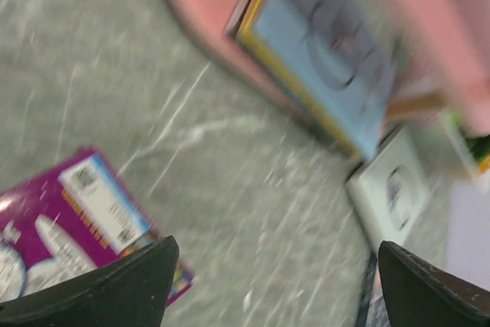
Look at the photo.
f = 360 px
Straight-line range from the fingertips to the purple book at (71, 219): 17.1 cm.
